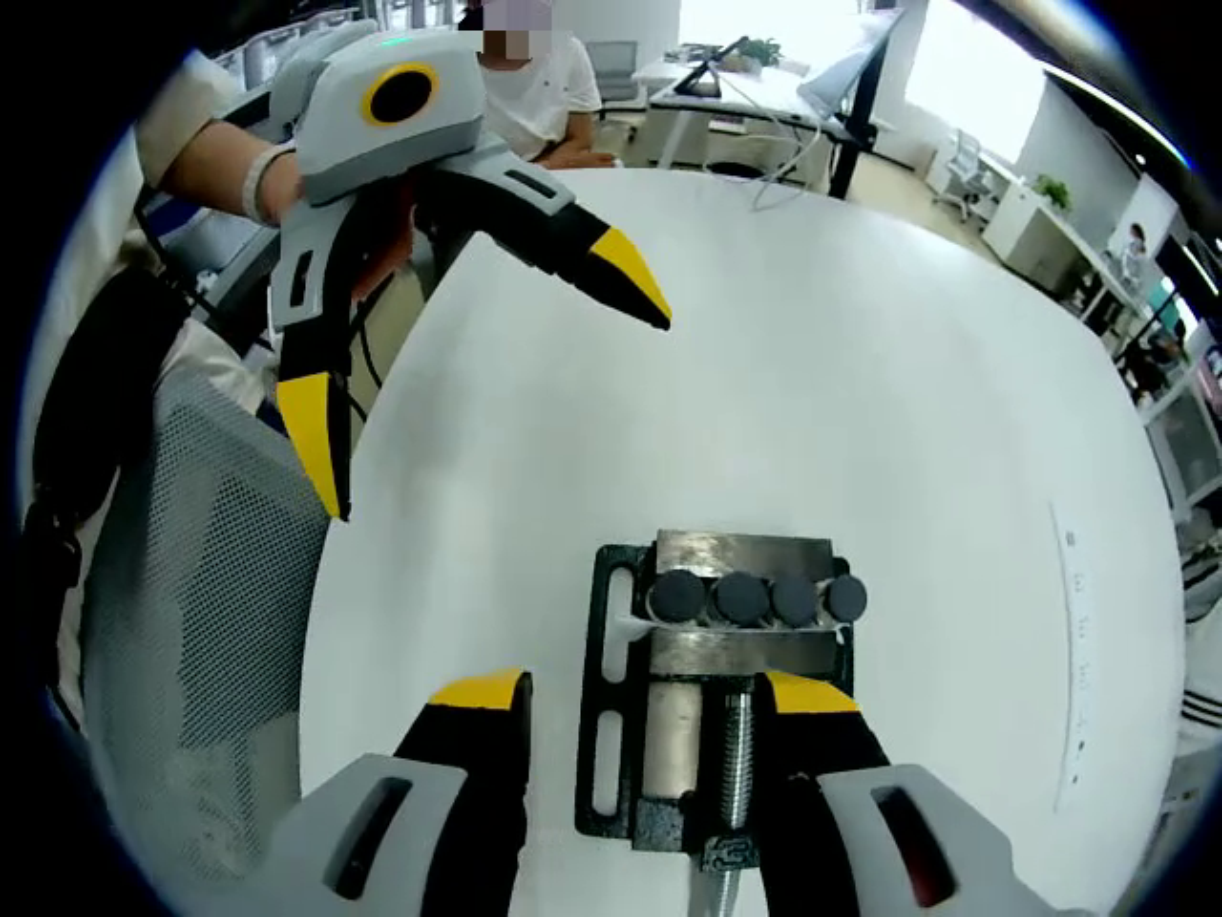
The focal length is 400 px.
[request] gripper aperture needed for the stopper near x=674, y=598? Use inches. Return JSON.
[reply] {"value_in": 0.8}
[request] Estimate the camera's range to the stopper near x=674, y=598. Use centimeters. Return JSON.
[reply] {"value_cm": 13.3}
